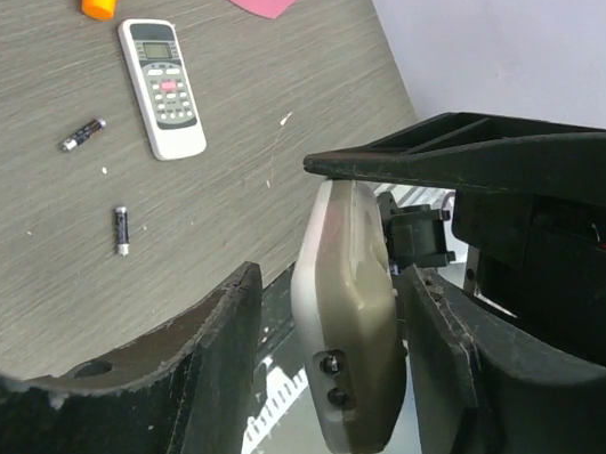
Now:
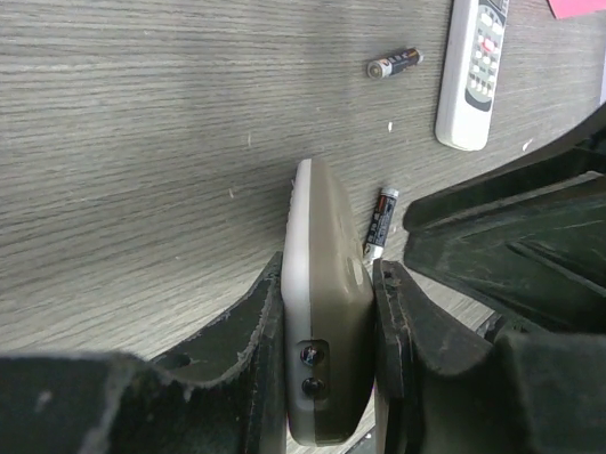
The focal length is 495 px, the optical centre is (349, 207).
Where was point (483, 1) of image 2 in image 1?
[146, 63]
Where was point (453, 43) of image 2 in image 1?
[138, 98]
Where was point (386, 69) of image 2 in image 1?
[70, 144]
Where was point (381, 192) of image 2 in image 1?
[115, 211]
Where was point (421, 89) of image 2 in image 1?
[125, 136]
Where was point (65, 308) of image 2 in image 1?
out of view
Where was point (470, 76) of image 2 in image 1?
[159, 113]
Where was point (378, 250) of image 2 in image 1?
[124, 246]
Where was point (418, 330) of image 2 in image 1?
on the gripper
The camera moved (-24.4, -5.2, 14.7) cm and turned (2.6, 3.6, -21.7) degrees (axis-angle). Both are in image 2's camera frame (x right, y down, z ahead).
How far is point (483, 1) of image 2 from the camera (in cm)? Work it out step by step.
In image 1: (146, 63)
Lens distortion: small
With the camera's turn undone = (146, 63) rotated by (-2.6, -3.6, 21.7) degrees = (178, 13)
Disparity in x = 178 - 483 = -305 px
Pixels from centre = 178 - 349 = -171 px
Depth = (focal length * move right - pixels from centre * move ahead) / disparity = (495 * (-24.4) - (-171) * 14.7) / (-305) = (-12078 - (-2513.7)) / (-305) = -9564.3 / (-305) = 31.4 cm
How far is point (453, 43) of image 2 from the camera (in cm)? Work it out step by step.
In image 1: (138, 98)
Lens distortion: small
With the camera's turn undone = (138, 98) rotated by (-2.6, -3.6, 21.7) degrees = (156, 42)
Disparity in x = 156 - 453 = -297 px
Pixels from centre = 156 - 349 = -193 px
Depth = (focal length * move right - pixels from centre * move ahead) / disparity = (495 * (-24.4) - (-193) * 14.7) / (-297) = (-12078 - (-2837.1)) / (-297) = -9240.9 / (-297) = 31.1 cm
